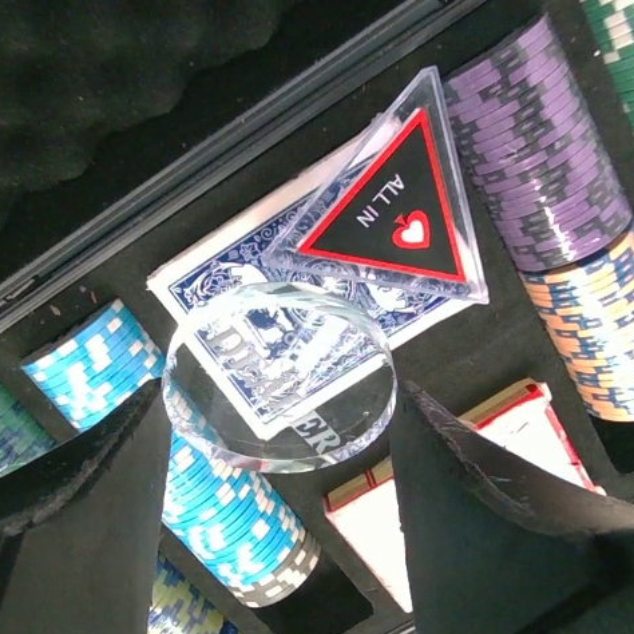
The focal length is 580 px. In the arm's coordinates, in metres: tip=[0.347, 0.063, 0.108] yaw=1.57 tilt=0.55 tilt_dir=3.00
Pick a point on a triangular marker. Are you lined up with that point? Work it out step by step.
Triangular marker: pixel (381, 230)
Spot straight below the gripper: (281, 391)
Offset right in the image: about 0.032 m
Offset up in the image: about 0.035 m
Image right, in the arm's axes = (cos(yaw), sin(yaw)) = (cos(1.57), sin(1.57)) = (0.001, 1.000)
Image up, in the arm's axes = (-sin(yaw), cos(yaw)) = (-1.000, 0.001)
Move = offset right * image right + offset up * image up = 0.032 * (0.001, 1.000) + 0.035 * (-1.000, 0.001) = (-0.035, 0.032) m
New position = tip + move = (0.347, 0.063) + (-0.035, 0.032) = (0.312, 0.095) m
Distance to move = sqrt((-0.035)^2 + 0.032^2) = 0.047 m
Lined up (within 0.02 m)? 0.047 >= 0.02, so no
